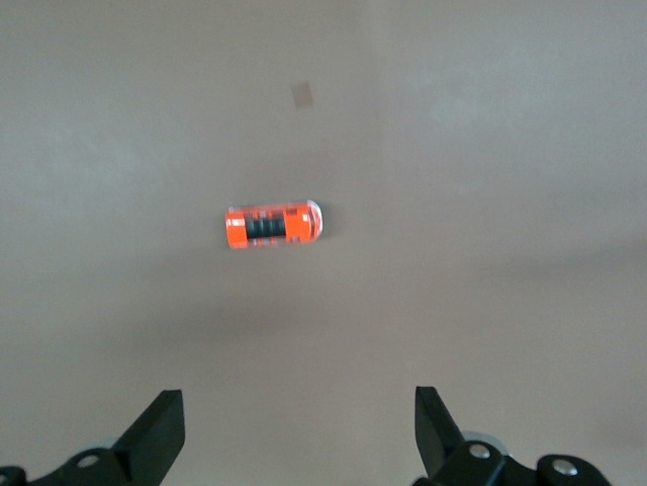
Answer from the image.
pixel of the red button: Red button not found
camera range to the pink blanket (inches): No pink blanket visible
the bus or pixel (195, 426) farther away: pixel (195, 426)
